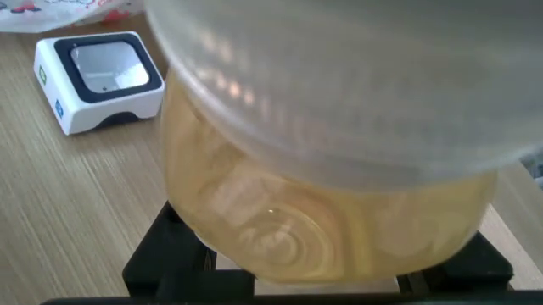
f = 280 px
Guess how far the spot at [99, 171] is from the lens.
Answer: Approximately 32.3 cm
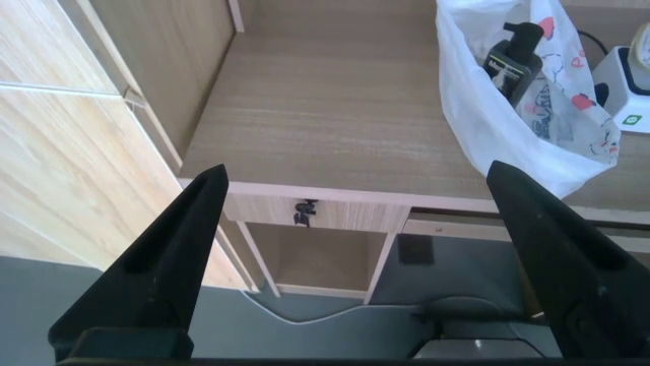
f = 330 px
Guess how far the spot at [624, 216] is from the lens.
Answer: Approximately 42.9 cm
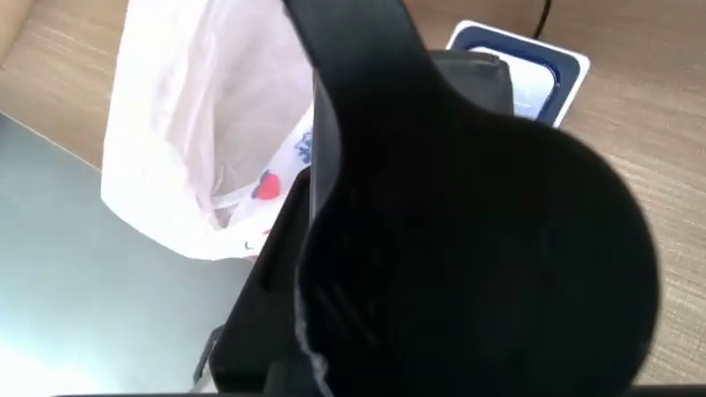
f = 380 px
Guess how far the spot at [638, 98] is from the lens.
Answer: Approximately 29.9 cm
